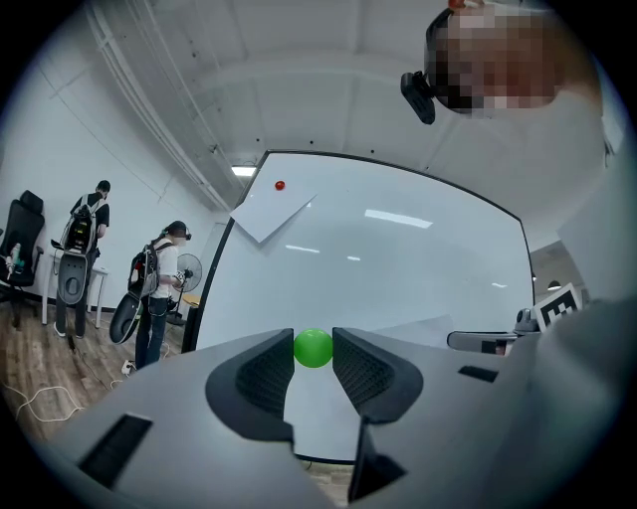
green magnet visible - Yes.
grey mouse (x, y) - Not found.
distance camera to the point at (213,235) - 314.1 centimetres.
